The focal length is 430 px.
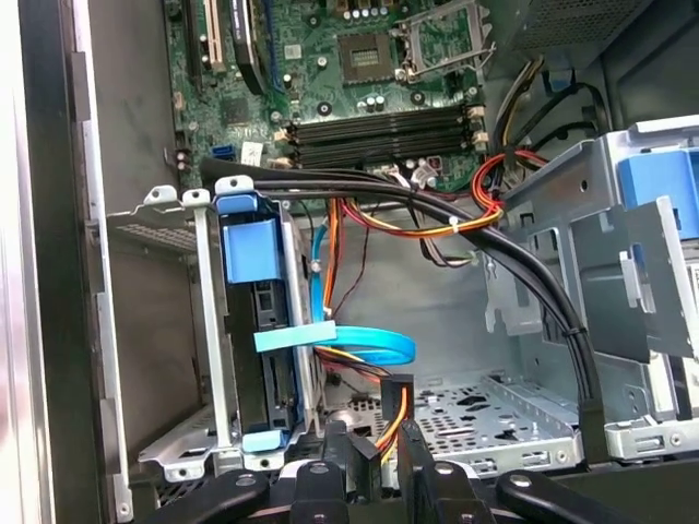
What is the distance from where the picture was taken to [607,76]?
1.137 ft

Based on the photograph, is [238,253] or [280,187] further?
[280,187]

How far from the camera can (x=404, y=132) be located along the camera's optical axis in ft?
1.112

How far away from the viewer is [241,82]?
34.6 cm

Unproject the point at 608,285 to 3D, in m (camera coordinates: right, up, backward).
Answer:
(0.124, -0.009, -0.205)

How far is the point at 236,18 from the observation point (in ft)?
0.911

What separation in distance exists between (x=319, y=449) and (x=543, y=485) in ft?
0.373

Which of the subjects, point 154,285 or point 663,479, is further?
point 154,285

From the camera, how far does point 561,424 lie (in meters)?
0.198

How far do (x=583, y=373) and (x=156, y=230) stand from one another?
234 millimetres

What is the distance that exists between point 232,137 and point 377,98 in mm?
119

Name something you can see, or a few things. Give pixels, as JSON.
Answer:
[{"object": "grey sheet-metal drive cage", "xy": [202, 328]}]

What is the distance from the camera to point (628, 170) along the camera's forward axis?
183mm

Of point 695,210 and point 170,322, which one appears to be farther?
point 170,322

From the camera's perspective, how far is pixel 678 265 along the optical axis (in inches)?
6.27

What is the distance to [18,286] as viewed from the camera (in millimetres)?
352

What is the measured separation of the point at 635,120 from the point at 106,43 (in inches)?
14.56

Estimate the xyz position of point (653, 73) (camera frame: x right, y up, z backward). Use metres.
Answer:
(0.214, 0.136, -0.301)
